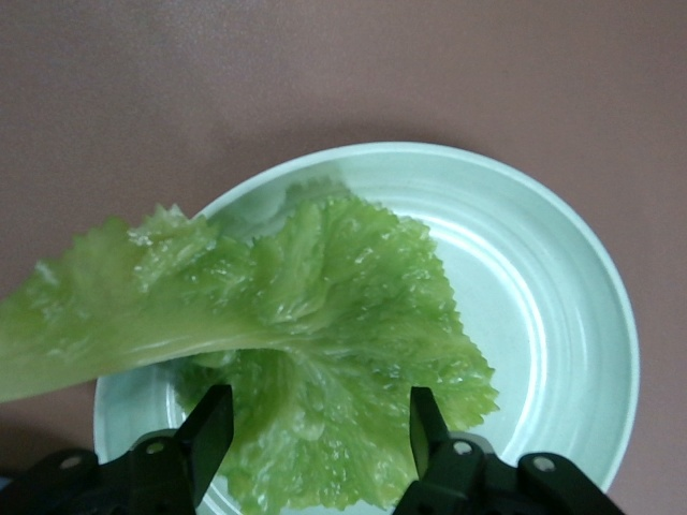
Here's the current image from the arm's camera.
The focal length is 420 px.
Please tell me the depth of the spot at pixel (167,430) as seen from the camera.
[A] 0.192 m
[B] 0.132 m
[B]
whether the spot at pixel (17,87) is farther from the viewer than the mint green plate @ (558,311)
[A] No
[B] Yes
[A]
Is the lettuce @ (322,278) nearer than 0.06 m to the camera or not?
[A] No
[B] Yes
[A]
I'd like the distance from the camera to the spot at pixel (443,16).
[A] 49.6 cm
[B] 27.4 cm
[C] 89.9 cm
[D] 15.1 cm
[D]
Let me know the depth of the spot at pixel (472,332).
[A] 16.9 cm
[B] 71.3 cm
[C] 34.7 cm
[A]
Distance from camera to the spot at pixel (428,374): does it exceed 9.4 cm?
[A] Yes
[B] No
[A]
